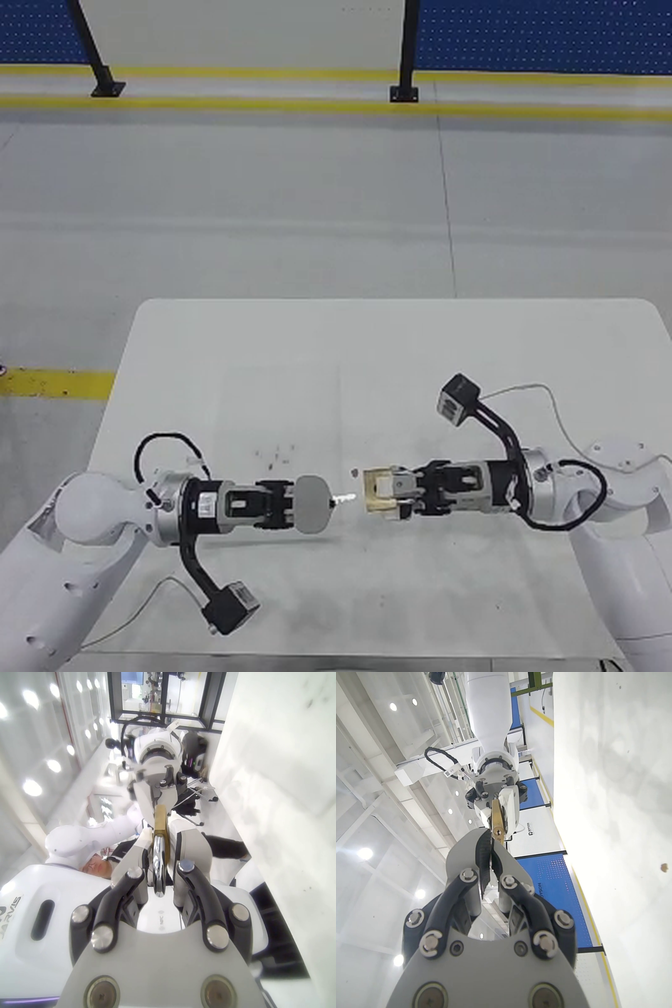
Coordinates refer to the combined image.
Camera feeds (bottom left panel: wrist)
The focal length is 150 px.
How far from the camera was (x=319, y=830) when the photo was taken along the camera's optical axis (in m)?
0.187

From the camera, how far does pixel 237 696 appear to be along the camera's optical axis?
35.4 centimetres

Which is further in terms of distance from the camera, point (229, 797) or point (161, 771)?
point (229, 797)

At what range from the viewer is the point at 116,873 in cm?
9.1

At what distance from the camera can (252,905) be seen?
367 mm

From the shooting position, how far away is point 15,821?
336.2 centimetres

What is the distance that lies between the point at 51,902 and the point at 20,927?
0.060 metres

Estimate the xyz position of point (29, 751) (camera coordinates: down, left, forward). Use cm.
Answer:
(-206.6, 322.7, 323.4)

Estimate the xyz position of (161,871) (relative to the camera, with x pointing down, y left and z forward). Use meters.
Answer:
(0.021, 0.004, 0.102)

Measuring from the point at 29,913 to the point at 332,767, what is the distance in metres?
0.499

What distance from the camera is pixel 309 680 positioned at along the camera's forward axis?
0.174 metres

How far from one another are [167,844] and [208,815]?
2.019 metres

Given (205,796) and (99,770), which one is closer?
(205,796)

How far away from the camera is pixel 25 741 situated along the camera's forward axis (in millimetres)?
3086

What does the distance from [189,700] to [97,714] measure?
3.515 meters

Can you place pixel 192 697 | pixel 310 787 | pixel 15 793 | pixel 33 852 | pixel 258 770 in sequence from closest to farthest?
pixel 310 787 → pixel 258 770 → pixel 192 697 → pixel 15 793 → pixel 33 852

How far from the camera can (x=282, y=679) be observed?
0.217 meters
